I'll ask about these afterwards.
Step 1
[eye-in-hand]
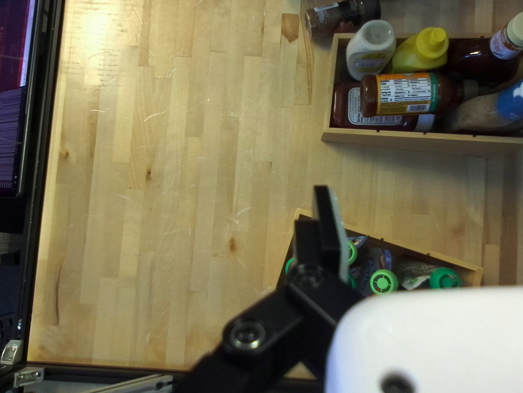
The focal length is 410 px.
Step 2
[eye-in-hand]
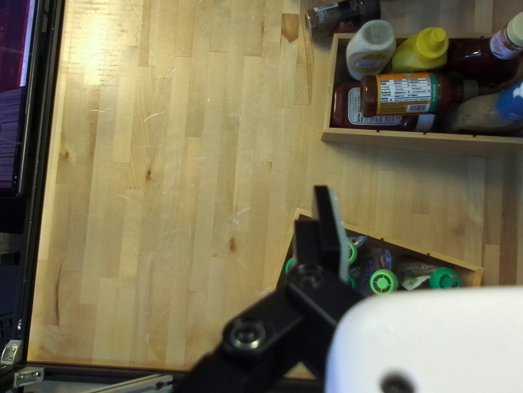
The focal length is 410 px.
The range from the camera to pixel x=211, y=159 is 64.9 cm.
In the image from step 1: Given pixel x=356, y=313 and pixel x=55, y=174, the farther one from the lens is pixel x=55, y=174.
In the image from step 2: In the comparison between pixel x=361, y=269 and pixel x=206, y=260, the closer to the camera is pixel x=361, y=269.
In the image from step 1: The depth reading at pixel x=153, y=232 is 64.8 cm.
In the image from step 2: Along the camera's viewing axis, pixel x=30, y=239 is 65.1 cm out.
